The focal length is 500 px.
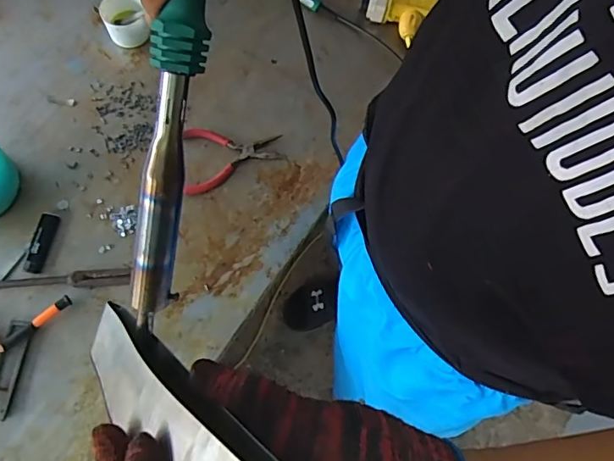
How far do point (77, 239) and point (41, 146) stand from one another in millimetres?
156

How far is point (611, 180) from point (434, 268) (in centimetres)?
13.9

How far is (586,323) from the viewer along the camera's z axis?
27.3 cm

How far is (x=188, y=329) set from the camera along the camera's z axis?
2.074ft

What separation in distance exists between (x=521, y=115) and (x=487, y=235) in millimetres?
77

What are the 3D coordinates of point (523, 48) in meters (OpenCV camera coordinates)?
(0.111, -0.094, 0.262)

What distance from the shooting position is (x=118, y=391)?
273mm

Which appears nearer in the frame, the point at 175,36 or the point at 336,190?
the point at 175,36

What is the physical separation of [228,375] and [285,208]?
0.463 metres

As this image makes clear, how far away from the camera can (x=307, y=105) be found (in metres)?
0.754

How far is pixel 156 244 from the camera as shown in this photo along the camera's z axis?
11.14 inches

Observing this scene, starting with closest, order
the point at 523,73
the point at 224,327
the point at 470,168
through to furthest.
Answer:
the point at 523,73 → the point at 470,168 → the point at 224,327

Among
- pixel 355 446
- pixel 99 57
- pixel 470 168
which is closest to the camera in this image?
pixel 355 446

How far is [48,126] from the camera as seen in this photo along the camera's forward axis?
695 mm

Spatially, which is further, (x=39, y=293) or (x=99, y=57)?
(x=99, y=57)

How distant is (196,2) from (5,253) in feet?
1.767

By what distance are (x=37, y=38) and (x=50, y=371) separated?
502 mm

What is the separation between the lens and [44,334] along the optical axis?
24.13 inches

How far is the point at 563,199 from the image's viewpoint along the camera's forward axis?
0.884 ft

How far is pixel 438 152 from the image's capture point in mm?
326

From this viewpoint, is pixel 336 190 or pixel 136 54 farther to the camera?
pixel 136 54

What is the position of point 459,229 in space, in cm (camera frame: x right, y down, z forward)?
(9.5, -0.2, 32.4)

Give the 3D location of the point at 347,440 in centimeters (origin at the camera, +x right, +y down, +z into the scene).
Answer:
(1.7, 9.2, 23.1)
